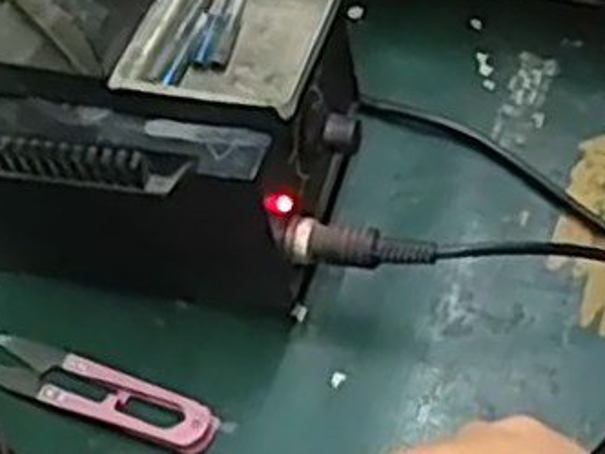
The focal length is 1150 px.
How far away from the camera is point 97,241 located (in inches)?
18.60

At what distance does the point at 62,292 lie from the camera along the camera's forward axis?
0.492m

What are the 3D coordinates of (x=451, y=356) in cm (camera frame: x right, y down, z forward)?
(5.9, 5.1, 46.1)

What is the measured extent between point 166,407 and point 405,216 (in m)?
0.132

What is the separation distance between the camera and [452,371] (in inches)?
18.03

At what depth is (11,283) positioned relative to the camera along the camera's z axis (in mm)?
497

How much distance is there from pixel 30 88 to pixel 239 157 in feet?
0.296

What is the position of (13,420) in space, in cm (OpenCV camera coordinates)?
(-11.2, 7.4, 46.1)

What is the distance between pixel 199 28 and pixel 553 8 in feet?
0.695

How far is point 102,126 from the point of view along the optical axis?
0.430m

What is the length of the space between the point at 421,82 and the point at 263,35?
0.420 ft

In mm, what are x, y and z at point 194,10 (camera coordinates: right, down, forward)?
(-42, -85, 445)

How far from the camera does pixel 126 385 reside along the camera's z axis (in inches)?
18.14

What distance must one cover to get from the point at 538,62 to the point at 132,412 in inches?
10.00

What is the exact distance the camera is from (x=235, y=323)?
1.583 ft

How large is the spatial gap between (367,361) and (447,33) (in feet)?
0.619

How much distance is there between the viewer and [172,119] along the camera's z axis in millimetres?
423

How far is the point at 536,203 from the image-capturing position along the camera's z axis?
50.3cm
